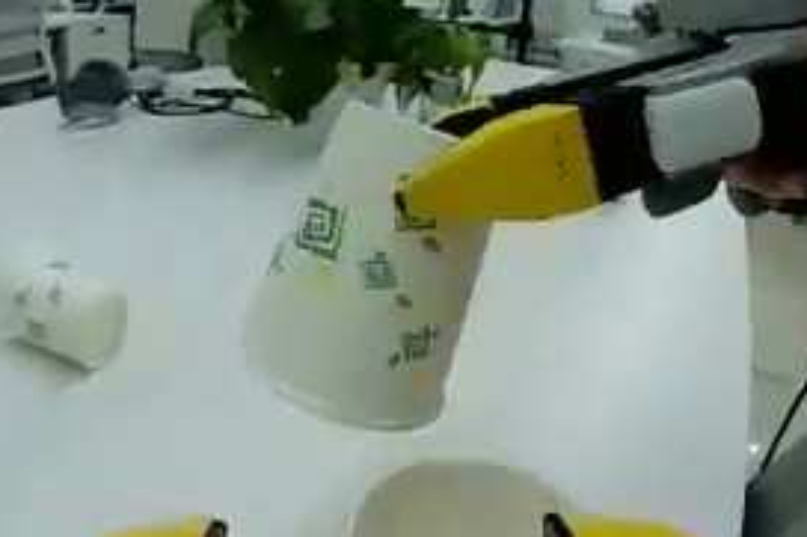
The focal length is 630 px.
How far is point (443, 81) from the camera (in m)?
0.817
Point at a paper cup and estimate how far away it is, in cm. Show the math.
Location: (354, 315)
Edge pixels: (320, 413), (444, 134)
Apparent span = sqrt((444 - 320)^2 + (413 - 134)^2) = 305 px
Actual span: about 8.8 cm
Depth = focal length * actual span / apparent span = 630 * 8.8 / 305 = 18.2 cm
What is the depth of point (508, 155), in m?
0.153
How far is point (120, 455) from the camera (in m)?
0.314
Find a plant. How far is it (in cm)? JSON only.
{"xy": [310, 19], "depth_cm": 71.7}
